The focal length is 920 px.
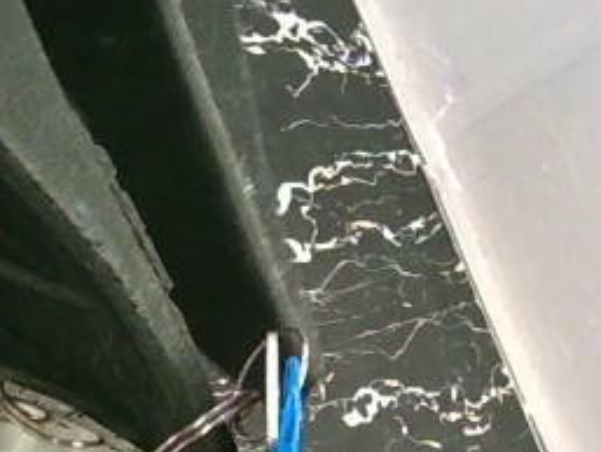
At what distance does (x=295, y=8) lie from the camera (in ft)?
2.696

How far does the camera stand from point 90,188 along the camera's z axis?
0.407 ft

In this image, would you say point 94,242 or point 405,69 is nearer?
point 94,242

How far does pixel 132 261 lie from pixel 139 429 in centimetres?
3.2

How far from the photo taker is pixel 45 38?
14.3cm

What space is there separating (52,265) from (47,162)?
0.021m

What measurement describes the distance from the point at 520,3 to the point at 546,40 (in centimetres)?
3.9

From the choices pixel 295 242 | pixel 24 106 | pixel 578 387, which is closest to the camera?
pixel 24 106

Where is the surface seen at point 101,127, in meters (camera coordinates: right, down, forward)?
(-0.030, -0.015, 0.145)

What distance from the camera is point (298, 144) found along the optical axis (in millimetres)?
756

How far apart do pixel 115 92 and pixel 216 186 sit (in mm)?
20

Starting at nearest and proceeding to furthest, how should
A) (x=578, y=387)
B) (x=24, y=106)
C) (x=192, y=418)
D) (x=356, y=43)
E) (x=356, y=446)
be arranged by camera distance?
1. (x=24, y=106)
2. (x=192, y=418)
3. (x=356, y=446)
4. (x=578, y=387)
5. (x=356, y=43)

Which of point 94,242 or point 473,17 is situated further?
point 473,17

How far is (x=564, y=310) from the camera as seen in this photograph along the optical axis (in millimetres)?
787

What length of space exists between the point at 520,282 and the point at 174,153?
2.325 feet

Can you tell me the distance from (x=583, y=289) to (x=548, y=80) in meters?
0.176

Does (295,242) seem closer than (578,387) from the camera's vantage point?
Yes

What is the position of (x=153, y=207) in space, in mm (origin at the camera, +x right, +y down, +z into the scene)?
(-23, -3, 147)

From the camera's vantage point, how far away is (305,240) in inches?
28.18

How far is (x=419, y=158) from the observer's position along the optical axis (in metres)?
0.842

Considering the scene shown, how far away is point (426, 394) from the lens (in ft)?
2.388

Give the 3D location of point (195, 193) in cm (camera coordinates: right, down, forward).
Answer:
(-1.6, -0.5, 14.3)

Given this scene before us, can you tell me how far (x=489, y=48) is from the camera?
2.671 feet
